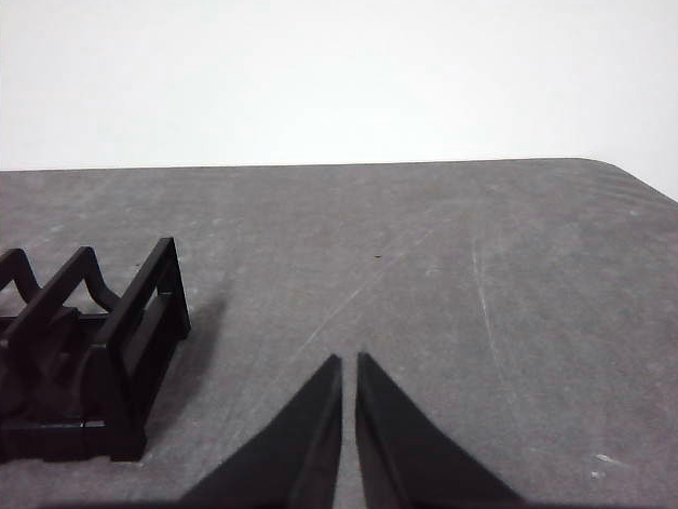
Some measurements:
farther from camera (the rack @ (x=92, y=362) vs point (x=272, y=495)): The rack @ (x=92, y=362)
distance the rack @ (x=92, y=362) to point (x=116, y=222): 34.9 cm
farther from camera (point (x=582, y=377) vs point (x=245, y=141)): Point (x=245, y=141)
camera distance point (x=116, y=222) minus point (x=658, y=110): -14.9 cm
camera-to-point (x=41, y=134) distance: 69.3 cm
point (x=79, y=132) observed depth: 69.4 cm
